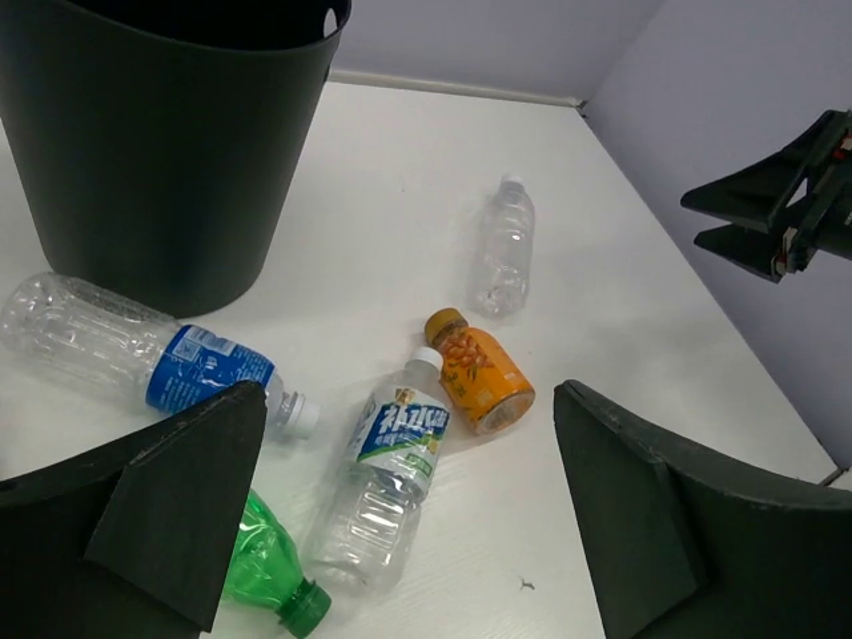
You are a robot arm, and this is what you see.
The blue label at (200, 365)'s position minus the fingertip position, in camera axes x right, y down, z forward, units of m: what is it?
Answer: (-0.147, 0.009, 0.196)
